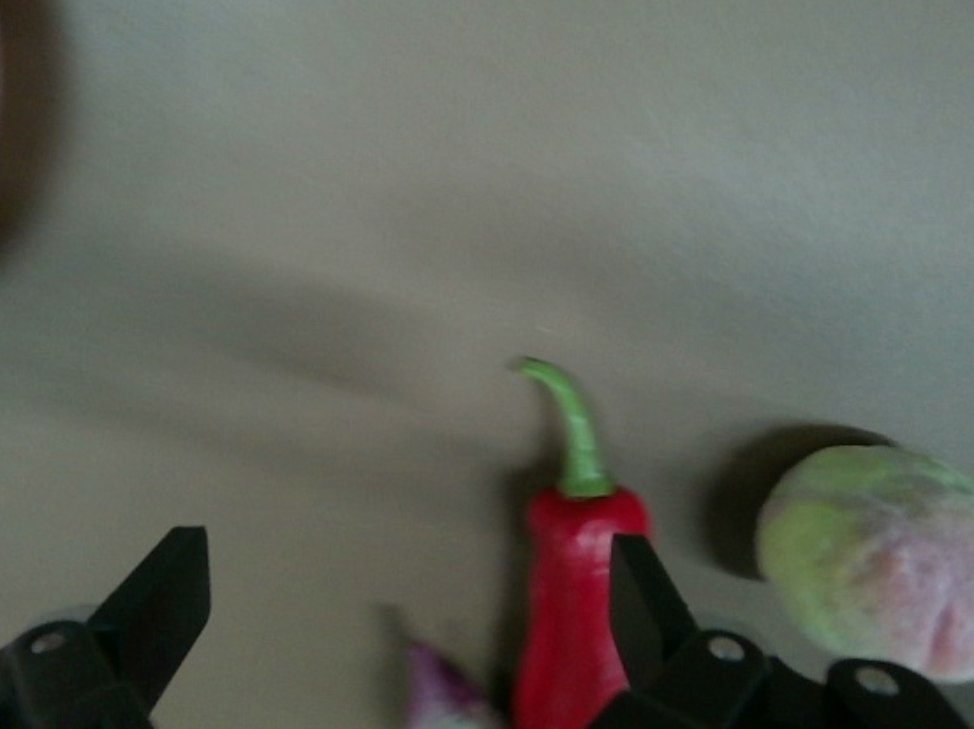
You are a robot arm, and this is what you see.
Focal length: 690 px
The forward offset of the red chili pepper seen at column 571, row 675 from the gripper's fingertips along the gripper's axis is 7 cm.
The side-to-side move that centers the gripper on the red chili pepper seen at column 571, row 675 is 5 cm to the right.
Seen from the hand camera, aiming at the red chili pepper seen at column 571, row 675 calls for a shift down.
